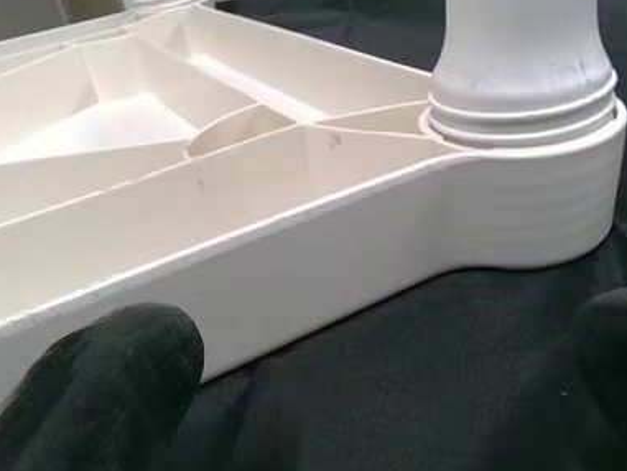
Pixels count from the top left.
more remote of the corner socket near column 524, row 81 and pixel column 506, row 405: The corner socket near column 524, row 81.
